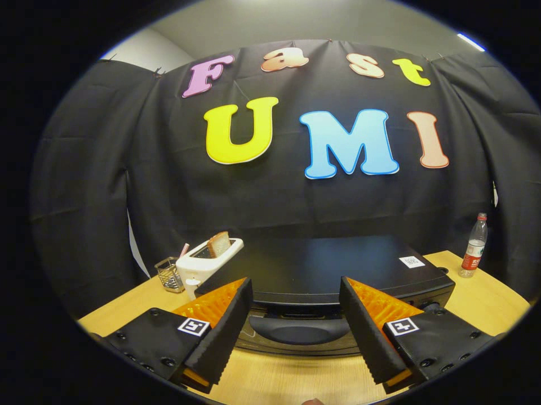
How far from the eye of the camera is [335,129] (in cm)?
56.6

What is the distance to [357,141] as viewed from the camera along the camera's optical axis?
0.55 meters

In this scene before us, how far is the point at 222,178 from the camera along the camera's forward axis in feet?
2.15

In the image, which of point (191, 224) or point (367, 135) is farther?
point (191, 224)

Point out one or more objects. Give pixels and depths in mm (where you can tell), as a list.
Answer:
- white pop-up toaster (205,264): 290 mm
- plastic bottle (474,247)
- small white sticker (412,261): 186 mm
- small wire-mesh holder (170,274)
- wooden table (487,306)
- toaster oven (324,270)

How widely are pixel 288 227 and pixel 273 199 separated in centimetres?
12.1

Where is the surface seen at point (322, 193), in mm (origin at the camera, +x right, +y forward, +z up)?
(171, 588, 36)

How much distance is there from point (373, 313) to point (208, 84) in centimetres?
103.8

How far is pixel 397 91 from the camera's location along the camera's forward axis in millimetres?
492

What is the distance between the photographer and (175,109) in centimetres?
70.5

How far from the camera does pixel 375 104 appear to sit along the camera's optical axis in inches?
20.69

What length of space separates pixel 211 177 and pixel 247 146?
19.1 centimetres

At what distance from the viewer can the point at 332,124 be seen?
0.57m

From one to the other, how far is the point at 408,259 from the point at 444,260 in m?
0.44

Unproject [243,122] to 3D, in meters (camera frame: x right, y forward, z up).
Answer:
(-0.116, 0.641, 0.357)

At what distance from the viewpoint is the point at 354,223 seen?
570 mm

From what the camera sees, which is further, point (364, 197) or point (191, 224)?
point (191, 224)

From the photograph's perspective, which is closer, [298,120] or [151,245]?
[298,120]
